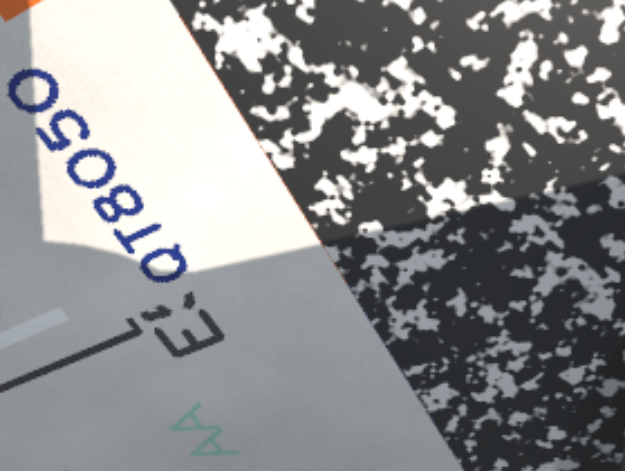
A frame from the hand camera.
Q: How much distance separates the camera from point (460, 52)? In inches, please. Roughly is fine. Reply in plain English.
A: 6 in.
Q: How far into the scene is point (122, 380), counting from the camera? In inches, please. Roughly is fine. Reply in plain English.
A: The camera is 8 in from point (122, 380).
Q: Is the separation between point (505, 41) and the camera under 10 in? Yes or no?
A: Yes
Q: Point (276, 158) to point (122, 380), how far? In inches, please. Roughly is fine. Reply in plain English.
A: About 3 in apart.
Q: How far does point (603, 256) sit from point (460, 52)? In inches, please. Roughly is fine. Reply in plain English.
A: Roughly 2 in in a straight line.
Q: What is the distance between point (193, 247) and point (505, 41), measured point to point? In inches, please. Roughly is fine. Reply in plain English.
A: Around 3 in.
